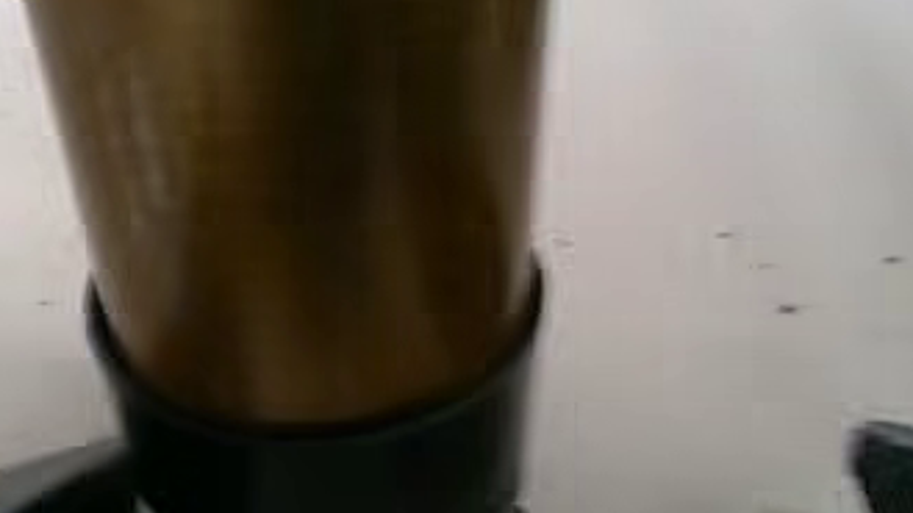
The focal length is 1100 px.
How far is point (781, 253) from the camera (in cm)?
14.6
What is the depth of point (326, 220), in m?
0.063
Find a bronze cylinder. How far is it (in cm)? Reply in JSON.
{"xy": [265, 81], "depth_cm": 5.8}
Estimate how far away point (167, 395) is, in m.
0.073
